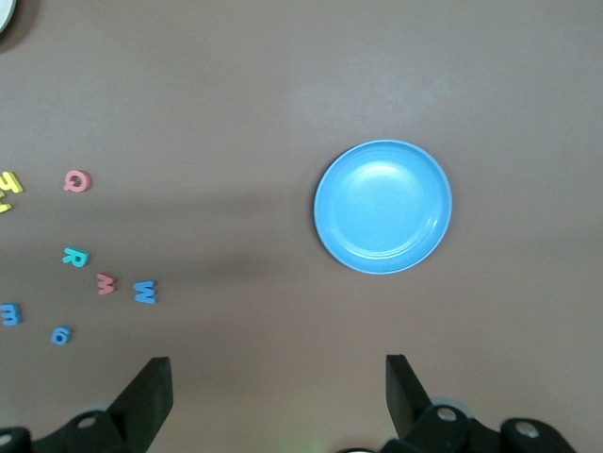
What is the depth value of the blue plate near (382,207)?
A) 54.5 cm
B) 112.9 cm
A) 54.5 cm

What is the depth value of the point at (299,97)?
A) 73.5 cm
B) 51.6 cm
B) 51.6 cm

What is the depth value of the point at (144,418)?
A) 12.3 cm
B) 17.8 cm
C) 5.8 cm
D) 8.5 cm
A) 12.3 cm

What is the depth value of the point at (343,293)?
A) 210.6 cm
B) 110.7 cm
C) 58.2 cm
C) 58.2 cm

